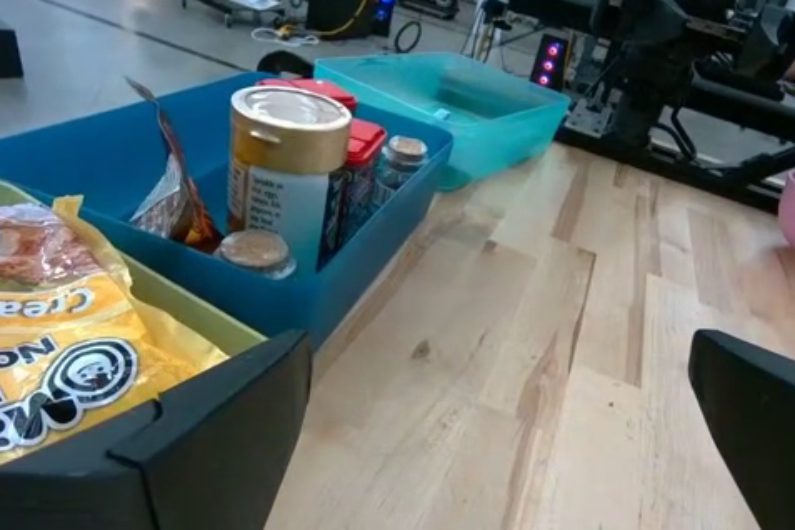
EE-frame delta to the packet at (49,350) ... Left: 128 mm, then down: 23 mm, then forward: 39 mm
the can at (290,125) L-R distance from jaws ... Left: 88 mm
approach-axis distance from the jaw tips to the can at (290,125) ... 161 mm
